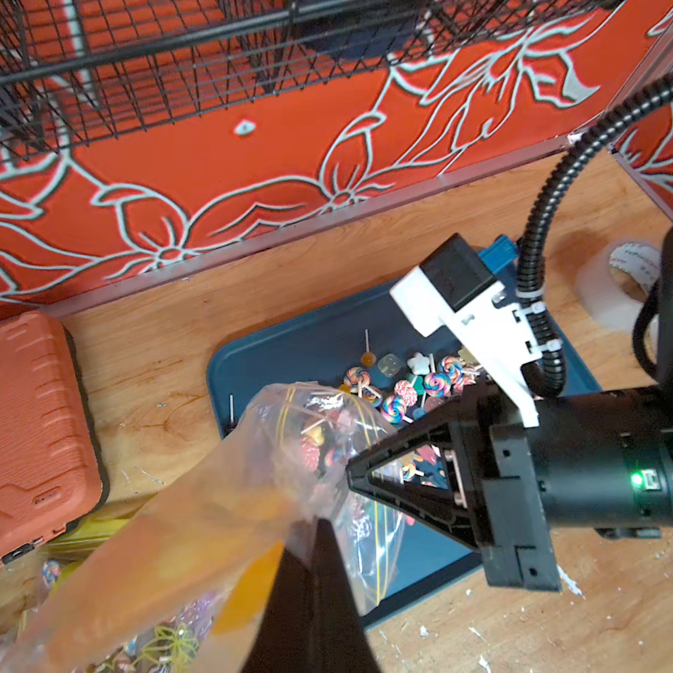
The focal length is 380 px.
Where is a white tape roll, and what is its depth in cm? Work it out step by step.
Position in the image: (630, 256)
Opposite edges: (595, 320), (636, 240)
Size in pixels = sqrt((636 - 595)^2 + (320 - 240)^2) = 90 px
Real size: about 10.0 cm
Depth = focal length * real size / size in pixels = 380 * 10.0 / 90 = 42.2 cm
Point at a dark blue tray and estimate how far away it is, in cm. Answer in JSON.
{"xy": [308, 346], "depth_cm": 41.8}
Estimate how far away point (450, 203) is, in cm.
50.5
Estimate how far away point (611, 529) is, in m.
0.19
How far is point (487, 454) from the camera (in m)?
0.19
